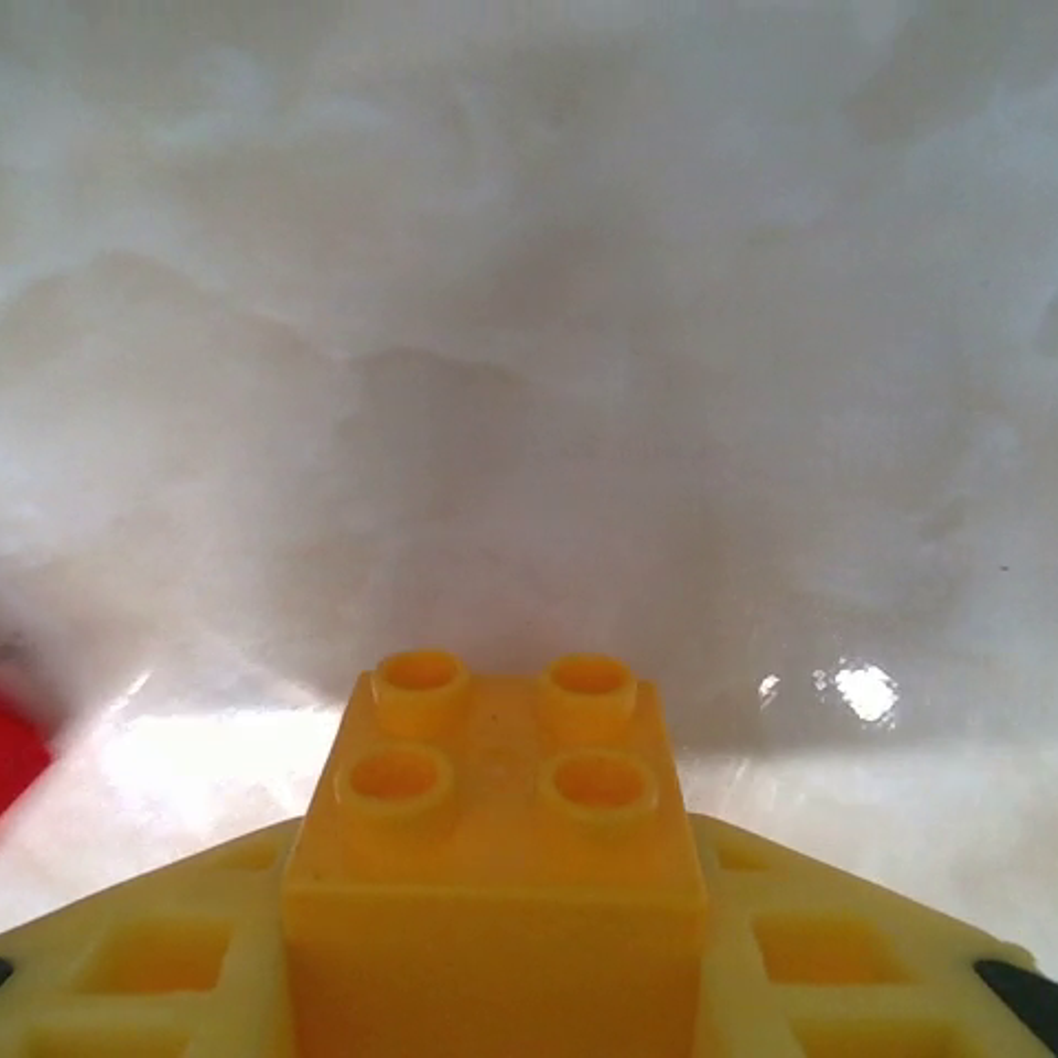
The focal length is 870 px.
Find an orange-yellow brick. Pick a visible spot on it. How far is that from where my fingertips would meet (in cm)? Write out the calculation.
Where the fingertips would meet: pixel (495, 866), depth ≈ 9.3 cm
Orange-yellow brick: pixel (497, 887), depth ≈ 6.5 cm
Ahead = object depth − fingertip depth = 6.5 − 9.3 = -2.8 cm
Right of the fingertips ≈ 0.0 cm
Down from the fingertips ≈ -0.9 cm
Distance = √(ahead² + right² + down²) = √((-2.8)² + 0.0² + (-0.9)²) = 2.9 cm
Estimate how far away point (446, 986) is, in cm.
6.8
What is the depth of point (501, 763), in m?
0.081
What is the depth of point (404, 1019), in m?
0.069
